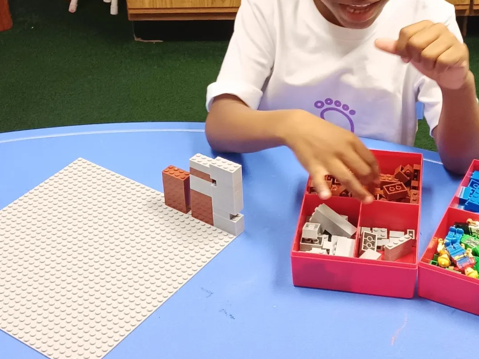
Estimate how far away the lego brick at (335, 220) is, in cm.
90.2
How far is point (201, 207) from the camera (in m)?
0.961
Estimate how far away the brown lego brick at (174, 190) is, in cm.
96.9
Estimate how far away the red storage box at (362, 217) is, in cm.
84.5
